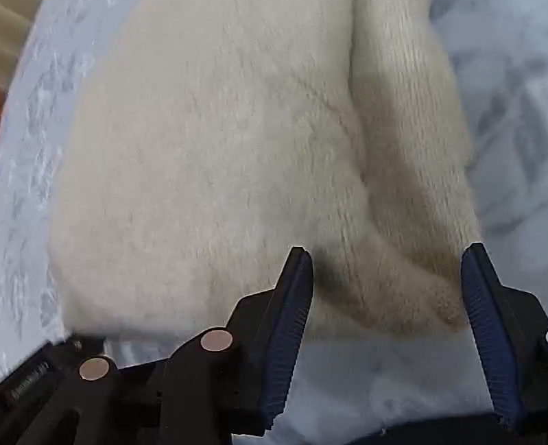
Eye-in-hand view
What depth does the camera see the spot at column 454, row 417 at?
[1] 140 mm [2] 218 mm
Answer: [1]
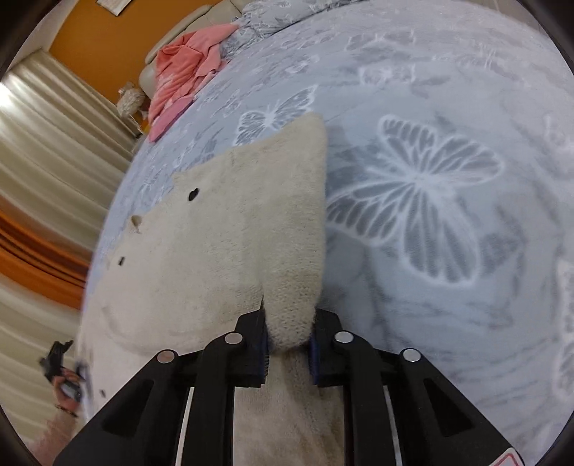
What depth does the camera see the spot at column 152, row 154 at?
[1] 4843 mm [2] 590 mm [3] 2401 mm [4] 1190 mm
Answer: [2]
